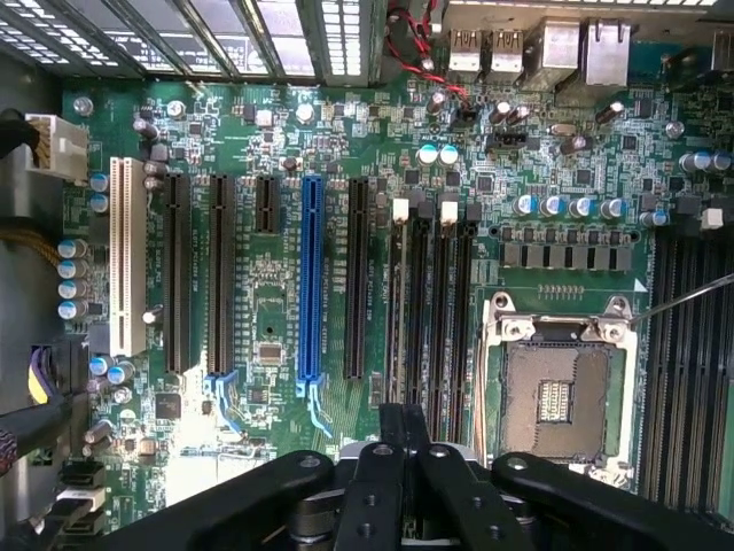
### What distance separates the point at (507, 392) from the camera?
Approximately 8.3 inches

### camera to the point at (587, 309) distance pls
Approximately 8.3 inches

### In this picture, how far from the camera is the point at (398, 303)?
Approximately 8.2 inches

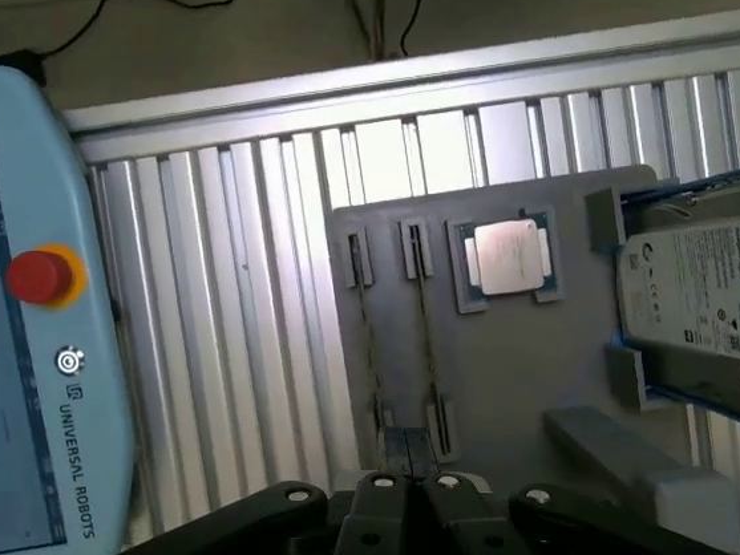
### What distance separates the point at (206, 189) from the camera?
Approximately 13.2 inches

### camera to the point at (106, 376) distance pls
Approximately 11.6 inches

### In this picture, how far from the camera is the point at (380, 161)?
Approximately 13.2 inches

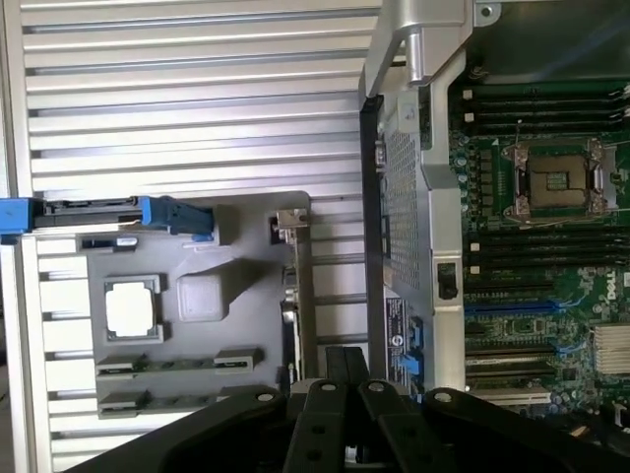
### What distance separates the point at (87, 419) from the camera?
Approximately 15.1 inches

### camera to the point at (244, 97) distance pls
Approximately 14.9 inches

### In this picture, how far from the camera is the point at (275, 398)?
Approximately 4.0 inches

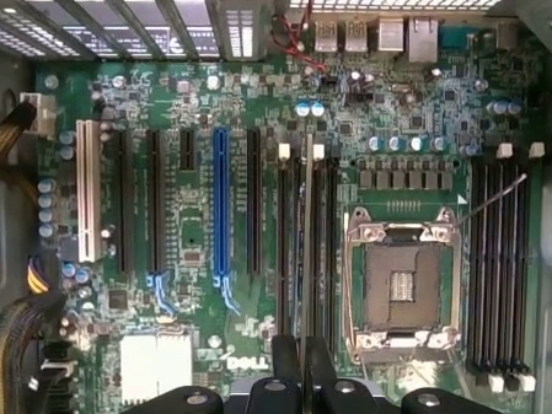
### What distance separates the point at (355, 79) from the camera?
Approximately 11.6 inches

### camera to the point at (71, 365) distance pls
Approximately 12.1 inches

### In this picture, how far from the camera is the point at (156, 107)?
Approximately 11.8 inches

